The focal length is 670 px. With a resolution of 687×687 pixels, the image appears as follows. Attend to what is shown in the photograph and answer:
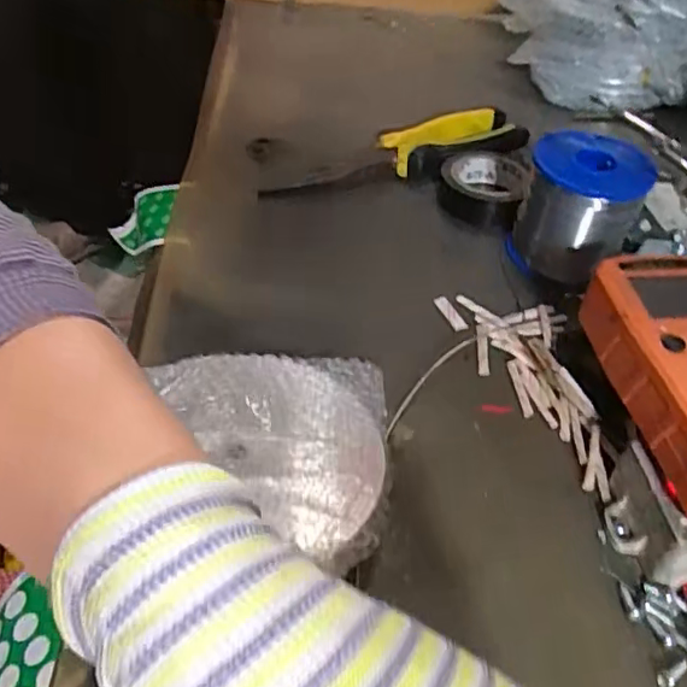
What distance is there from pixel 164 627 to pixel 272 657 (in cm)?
2.2

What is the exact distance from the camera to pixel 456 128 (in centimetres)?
49.3

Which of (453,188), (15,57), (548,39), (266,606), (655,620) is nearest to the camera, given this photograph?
(266,606)

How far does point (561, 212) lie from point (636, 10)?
0.792 ft

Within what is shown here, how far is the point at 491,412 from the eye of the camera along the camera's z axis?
0.321m

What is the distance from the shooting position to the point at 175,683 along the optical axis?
119 mm

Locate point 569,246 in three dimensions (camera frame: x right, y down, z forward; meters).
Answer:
(0.128, -0.055, 0.380)

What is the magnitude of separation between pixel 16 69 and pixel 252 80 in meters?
0.692

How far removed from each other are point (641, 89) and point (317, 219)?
0.987ft

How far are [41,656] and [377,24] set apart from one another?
620 mm

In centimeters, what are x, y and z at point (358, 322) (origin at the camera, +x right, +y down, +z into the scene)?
(0.8, -1.1, 35.0)

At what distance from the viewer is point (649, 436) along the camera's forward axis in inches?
10.16

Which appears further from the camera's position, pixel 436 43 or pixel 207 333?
pixel 436 43

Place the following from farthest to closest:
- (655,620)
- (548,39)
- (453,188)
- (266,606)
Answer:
(548,39)
(453,188)
(655,620)
(266,606)

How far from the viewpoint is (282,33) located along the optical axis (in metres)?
0.662

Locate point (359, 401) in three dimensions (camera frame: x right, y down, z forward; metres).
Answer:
(0.007, 0.026, 0.298)

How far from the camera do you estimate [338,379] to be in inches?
12.10

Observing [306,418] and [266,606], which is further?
[306,418]

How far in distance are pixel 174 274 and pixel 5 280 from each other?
0.520ft

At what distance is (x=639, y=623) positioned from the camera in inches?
9.74

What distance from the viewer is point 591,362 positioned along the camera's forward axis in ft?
1.141

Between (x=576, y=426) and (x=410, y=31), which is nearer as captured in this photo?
(x=576, y=426)

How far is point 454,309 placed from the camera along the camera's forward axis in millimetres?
373
